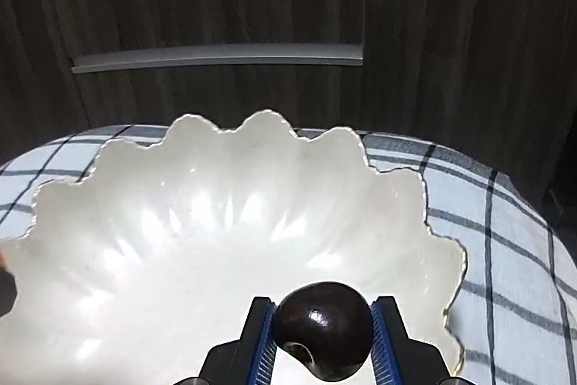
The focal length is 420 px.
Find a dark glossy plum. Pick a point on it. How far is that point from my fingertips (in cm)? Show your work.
Where the fingertips would meet: at (326, 312), depth ≈ 12.9 cm
Dark glossy plum: at (322, 324), depth ≈ 10.4 cm
Forward = object depth - fingertip depth = 10.4 - 12.9 = -2.5 cm
Right of the fingertips ≈ -0.1 cm
Down from the fingertips ≈ -0.4 cm
Distance = sqrt(forward^2 + right^2 + down^2) = sqrt((-2.5)^2 + (-0.1)^2 + (-0.4)^2) = 2.5 cm
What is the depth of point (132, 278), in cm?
27.1
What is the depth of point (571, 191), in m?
0.685
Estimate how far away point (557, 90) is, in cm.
67.8
